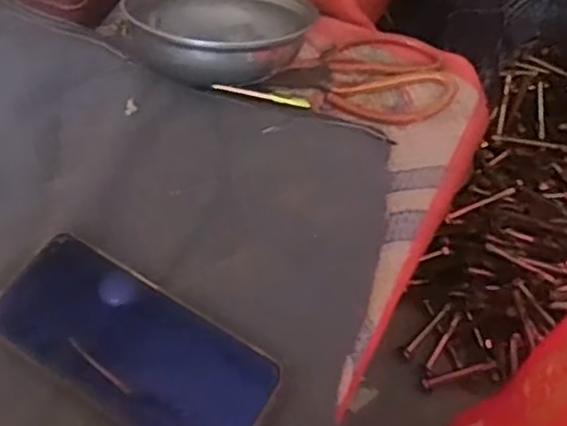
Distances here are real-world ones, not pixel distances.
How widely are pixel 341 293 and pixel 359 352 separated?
0.036 metres

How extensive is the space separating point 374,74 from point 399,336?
0.485 metres

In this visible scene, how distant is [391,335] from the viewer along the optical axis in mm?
955

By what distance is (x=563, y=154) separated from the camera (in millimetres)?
1051

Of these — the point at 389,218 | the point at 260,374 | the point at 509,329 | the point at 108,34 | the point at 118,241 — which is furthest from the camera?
the point at 509,329

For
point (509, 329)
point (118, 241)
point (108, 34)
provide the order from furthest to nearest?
point (509, 329)
point (108, 34)
point (118, 241)

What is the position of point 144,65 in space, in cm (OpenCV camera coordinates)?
(-11.1, -11.7, 53.1)

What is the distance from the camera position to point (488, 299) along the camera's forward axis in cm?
95.0

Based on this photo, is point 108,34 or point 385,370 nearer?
point 108,34

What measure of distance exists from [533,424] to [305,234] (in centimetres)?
27.2

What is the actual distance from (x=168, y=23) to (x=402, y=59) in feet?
0.651

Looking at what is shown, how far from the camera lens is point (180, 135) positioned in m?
0.475

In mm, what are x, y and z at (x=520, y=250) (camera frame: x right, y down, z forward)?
(317, 48, 1001)

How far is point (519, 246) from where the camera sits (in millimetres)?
1005

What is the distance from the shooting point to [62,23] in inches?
21.38

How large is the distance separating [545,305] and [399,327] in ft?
0.587

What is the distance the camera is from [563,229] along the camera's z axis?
990 mm

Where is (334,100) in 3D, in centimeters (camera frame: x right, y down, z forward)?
(3.8, -8.8, 54.4)

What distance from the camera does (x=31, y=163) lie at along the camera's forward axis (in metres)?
0.464

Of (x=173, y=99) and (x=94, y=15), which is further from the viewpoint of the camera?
(x=94, y=15)

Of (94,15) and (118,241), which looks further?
(94,15)

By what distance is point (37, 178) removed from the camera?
0.457 m

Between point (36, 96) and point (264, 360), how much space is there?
0.891 feet
